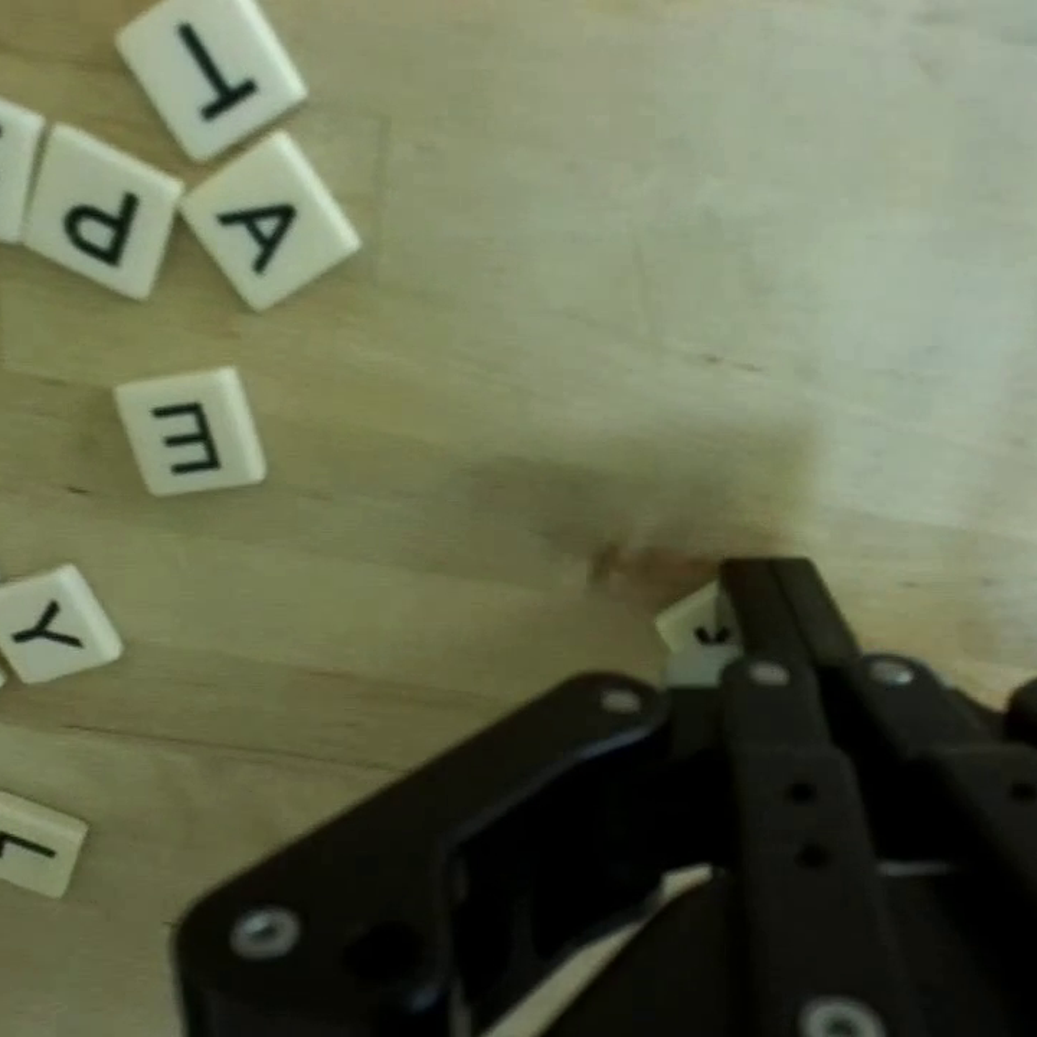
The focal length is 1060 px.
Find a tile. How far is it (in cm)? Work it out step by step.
Position in the image: (265, 218)
Endpoints: (216, 261), (323, 186)
Apparent size = √((323 - 216)² + (261 - 186)²) = 131 px
Physical size ≈ 1.9 cm
Distance = focal length · physical size / apparent size = 1060 · 1.9 / 131 = 15.4 cm
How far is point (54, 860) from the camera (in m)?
0.203
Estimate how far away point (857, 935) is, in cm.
7.6
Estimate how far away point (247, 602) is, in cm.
18.1
